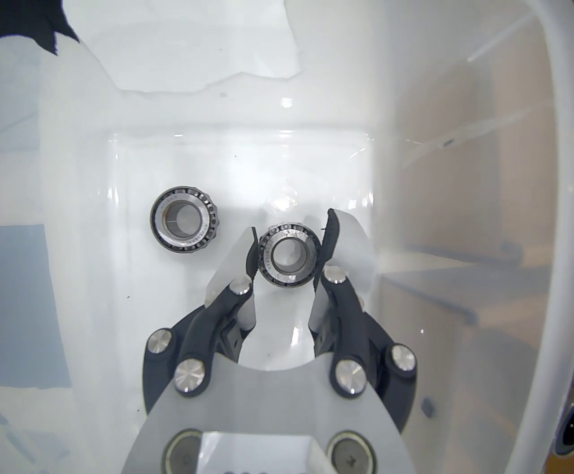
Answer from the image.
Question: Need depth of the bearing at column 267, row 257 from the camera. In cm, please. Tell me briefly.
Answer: Its depth is about 11.4 centimetres.

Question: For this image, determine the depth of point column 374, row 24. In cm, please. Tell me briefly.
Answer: I'd estimate 13.3 centimetres.

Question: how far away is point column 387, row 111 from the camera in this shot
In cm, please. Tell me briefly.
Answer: Close to 12.7 centimetres.

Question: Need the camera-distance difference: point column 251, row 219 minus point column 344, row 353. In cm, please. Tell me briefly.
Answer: Around 7.6 centimetres deeper.

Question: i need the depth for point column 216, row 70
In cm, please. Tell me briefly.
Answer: I'd estimate 13.0 centimetres.

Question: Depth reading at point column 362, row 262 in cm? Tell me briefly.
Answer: Maybe 9.4 centimetres.

